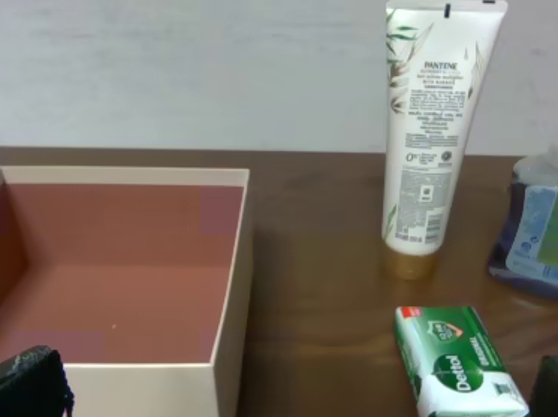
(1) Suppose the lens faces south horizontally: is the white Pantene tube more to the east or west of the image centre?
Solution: west
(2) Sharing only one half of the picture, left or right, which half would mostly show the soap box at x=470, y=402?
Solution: right
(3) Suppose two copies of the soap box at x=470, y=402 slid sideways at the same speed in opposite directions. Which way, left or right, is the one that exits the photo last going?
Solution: left
